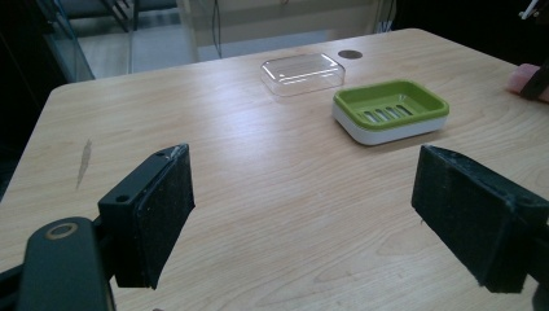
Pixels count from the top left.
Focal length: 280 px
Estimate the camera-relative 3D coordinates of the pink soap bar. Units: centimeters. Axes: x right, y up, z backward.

[38.9, 13.1, -42.6]

